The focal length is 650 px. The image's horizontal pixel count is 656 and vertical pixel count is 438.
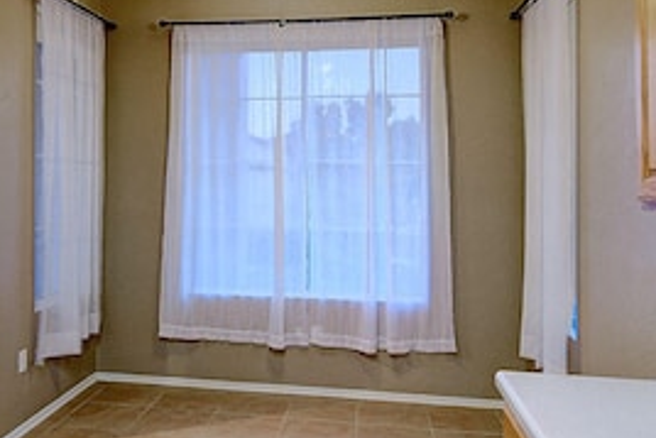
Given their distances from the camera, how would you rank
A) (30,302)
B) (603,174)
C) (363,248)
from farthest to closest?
(363,248)
(30,302)
(603,174)

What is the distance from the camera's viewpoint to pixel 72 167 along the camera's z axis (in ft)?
12.3

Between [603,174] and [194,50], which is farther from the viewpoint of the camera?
[194,50]

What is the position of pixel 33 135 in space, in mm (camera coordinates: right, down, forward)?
(-1677, -464, 3554)

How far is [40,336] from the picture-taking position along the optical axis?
3542mm

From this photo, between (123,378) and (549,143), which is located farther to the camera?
(123,378)

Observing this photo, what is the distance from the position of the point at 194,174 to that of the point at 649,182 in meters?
3.00

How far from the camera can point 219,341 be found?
4332 millimetres

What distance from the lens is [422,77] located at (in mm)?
4135

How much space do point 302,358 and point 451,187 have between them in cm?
148

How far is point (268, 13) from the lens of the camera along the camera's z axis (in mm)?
4295

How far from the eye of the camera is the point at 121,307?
173 inches

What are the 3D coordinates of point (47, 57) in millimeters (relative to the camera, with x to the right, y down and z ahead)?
(-1565, -887, 3527)

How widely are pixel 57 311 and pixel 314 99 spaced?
205 centimetres

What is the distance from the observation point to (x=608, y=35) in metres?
2.90

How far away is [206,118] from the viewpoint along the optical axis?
424cm

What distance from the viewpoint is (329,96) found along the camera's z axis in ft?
13.7

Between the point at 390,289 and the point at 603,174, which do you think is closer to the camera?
the point at 603,174

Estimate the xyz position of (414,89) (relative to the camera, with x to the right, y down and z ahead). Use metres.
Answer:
(0.51, -0.79, 4.16)

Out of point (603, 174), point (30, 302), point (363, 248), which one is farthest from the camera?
point (363, 248)

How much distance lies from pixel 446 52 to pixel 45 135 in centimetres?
246

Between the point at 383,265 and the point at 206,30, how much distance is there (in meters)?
1.90

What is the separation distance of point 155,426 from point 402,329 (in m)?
1.64
